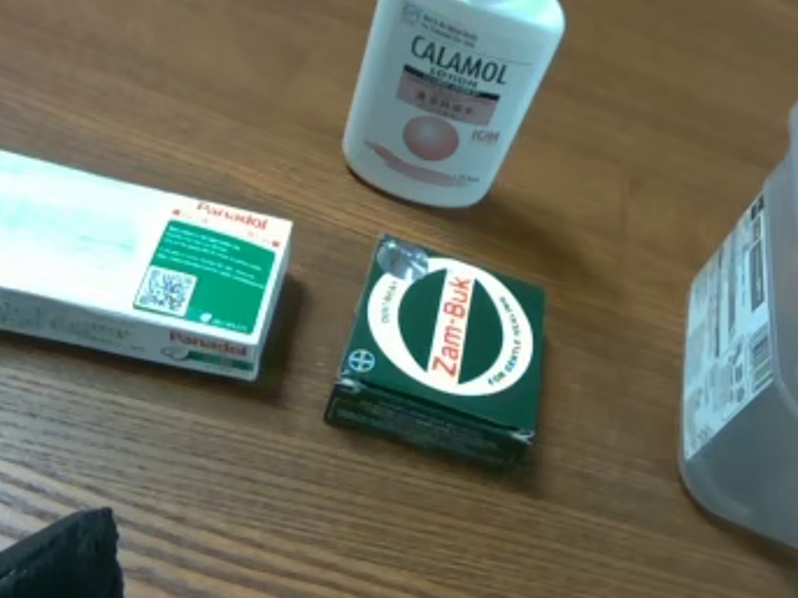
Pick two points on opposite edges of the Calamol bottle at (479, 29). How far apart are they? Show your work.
Physical size ≈ 6.2 cm
Edge pixels: (378, 4), (556, 48)
Apparent size = √((556 - 378)² + (48 - 4)²) = 183 px
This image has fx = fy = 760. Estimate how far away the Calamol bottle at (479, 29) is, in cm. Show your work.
Distance from the camera = focal length × physical size / apparent size = 760 × 6.2 / 183 = 25.7 cm
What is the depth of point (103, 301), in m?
0.207
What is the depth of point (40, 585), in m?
0.079
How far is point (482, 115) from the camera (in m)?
0.271
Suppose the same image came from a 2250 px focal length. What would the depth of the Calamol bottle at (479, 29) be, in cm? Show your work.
Distance from the camera = focal length × physical size / apparent size = 2250 × 6.2 / 183 = 76.2 cm
